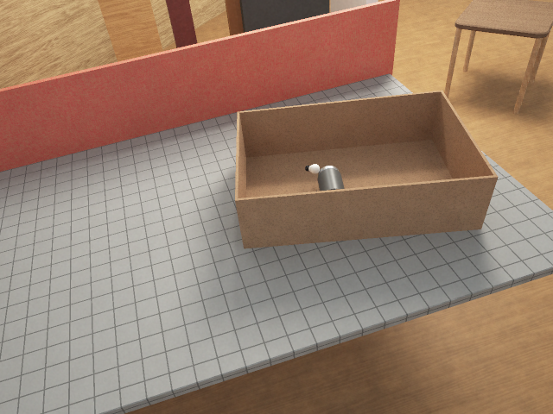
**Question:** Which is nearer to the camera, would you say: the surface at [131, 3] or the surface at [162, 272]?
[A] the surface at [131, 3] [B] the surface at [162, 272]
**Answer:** [B]

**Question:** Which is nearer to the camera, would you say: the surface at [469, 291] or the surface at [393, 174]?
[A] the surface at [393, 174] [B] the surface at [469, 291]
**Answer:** [B]

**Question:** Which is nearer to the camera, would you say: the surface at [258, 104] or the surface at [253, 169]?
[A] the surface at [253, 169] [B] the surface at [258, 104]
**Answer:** [A]

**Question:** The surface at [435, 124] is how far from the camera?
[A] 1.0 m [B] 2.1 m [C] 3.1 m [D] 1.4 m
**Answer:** [D]

